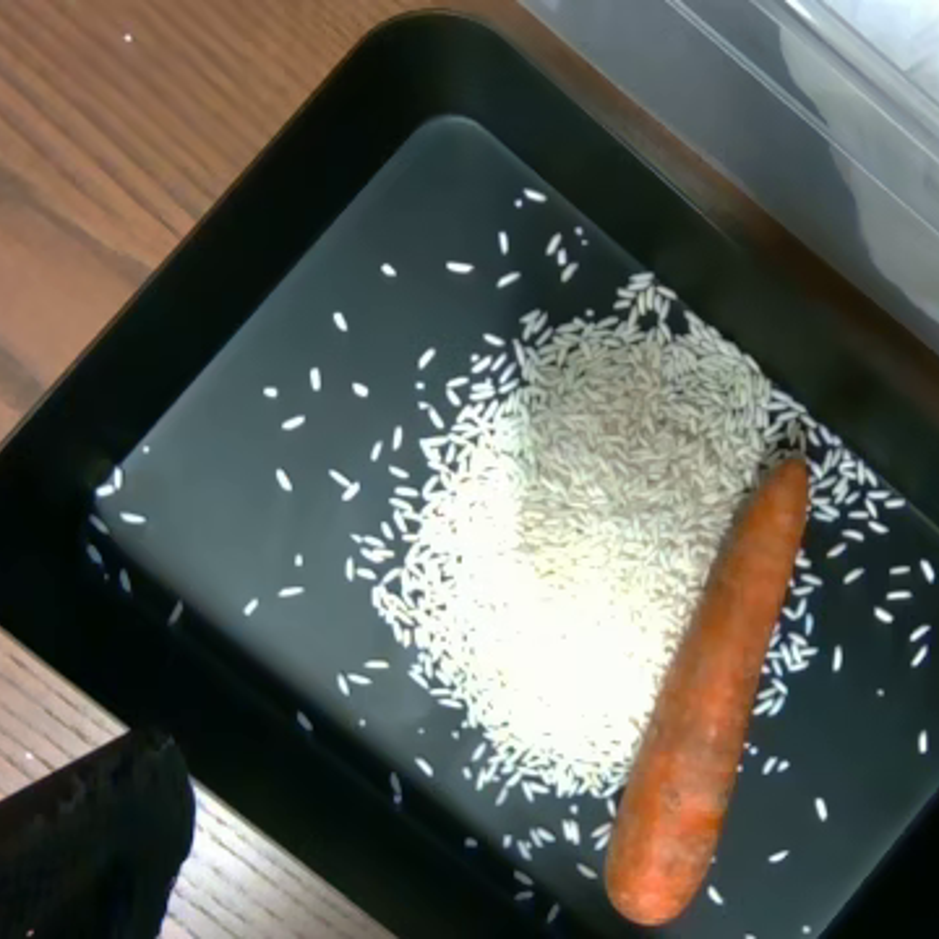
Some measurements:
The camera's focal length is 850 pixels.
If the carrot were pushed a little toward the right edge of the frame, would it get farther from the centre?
yes
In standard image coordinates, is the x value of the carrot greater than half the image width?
yes
